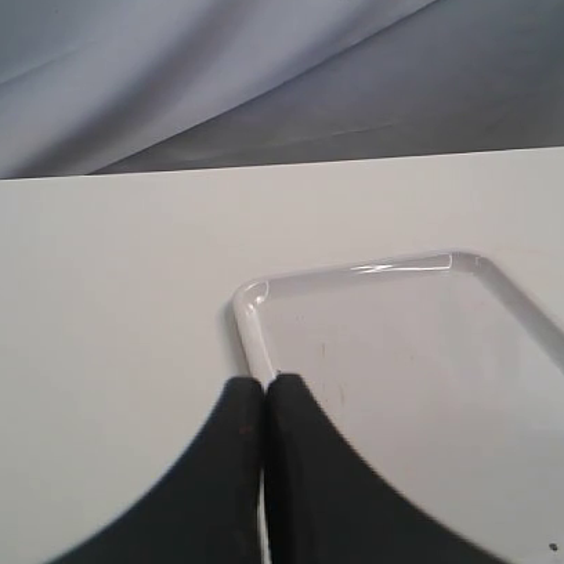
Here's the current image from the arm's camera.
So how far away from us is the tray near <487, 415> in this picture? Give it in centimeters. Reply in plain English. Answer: Estimated at 36.8 centimeters.
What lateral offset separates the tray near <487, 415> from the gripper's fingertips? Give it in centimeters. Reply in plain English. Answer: Probably 12.1 centimeters right.
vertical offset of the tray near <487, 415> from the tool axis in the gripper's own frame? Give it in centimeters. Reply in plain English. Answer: You'd move 13.0 centimeters down.
